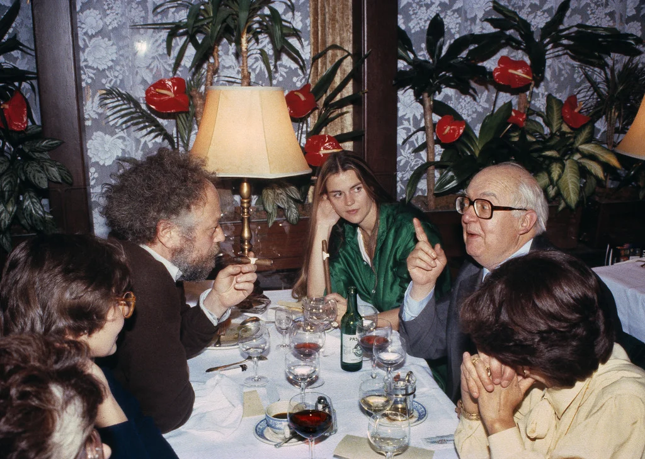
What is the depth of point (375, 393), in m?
1.505
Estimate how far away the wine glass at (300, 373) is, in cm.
158.2
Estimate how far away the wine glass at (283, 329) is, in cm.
199.9
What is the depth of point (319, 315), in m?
2.049
